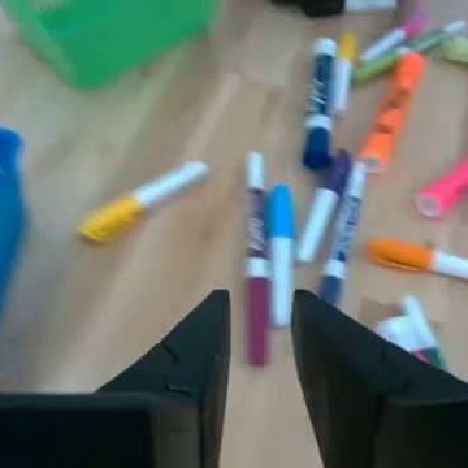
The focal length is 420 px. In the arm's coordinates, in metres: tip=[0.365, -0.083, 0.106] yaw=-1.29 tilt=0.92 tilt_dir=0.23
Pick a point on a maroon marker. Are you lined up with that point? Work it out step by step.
Maroon marker: pixel (255, 260)
Where the gripper would land if it went straight down: (231, 403)
Error right in the picture ≈ 0.013 m
Error up in the picture ≈ 0.074 m
Picture right, in the arm's axes = (cos(yaw), sin(yaw)) = (cos(-1.29), sin(-1.29)) = (0.277, -0.961)
Picture up, in the arm's axes = (-sin(yaw), cos(yaw)) = (0.961, 0.277)
Move = error right × picture right + error up × picture up = 0.013 × (0.277, -0.961) + 0.074 × (0.961, 0.277) = (0.075, 0.008) m
Goal = tip + move = (0.365, -0.083) + (0.075, 0.008) = (0.440, -0.075) m
Distance to move = √(0.075² + 0.008²) = 0.075 m
Lined up (within 0.02 m)? 0.075 ≥ 0.02, so no
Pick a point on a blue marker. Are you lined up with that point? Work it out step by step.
Blue marker: pixel (281, 254)
Where the gripper would land if it went straight down: (231, 403)
Error right in the picture ≈ 0.028 m
Error up in the picture ≈ 0.078 m
Picture right, in the arm's axes = (cos(yaw), sin(yaw)) = (cos(-1.29), sin(-1.29)) = (0.277, -0.961)
Picture up, in the arm's axes = (-sin(yaw), cos(yaw)) = (0.961, 0.277)
Move = error right × picture right + error up × picture up = 0.028 × (0.277, -0.961) + 0.078 × (0.961, 0.277) = (0.083, -0.005) m
Goal = tip + move = (0.365, -0.083) + (0.083, -0.005) = (0.448, -0.088) m
Distance to move = √(0.083² + (-0.005)²) = 0.083 m
Lined up (within 0.02 m)? 0.083 ≥ 0.02, so no
